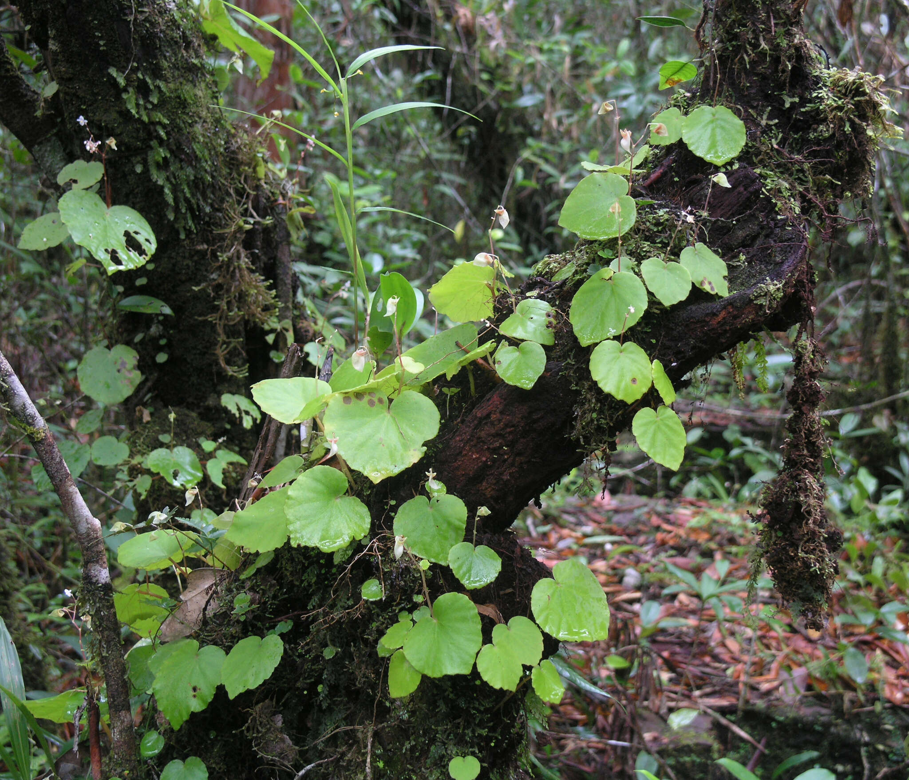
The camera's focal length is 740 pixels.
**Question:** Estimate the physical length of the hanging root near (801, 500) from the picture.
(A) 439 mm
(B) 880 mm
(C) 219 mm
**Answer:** (C)

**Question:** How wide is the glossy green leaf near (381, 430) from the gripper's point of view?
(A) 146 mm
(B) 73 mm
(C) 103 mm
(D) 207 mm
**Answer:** (B)

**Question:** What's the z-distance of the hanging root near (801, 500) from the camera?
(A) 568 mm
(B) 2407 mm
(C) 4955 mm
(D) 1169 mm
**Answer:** (A)

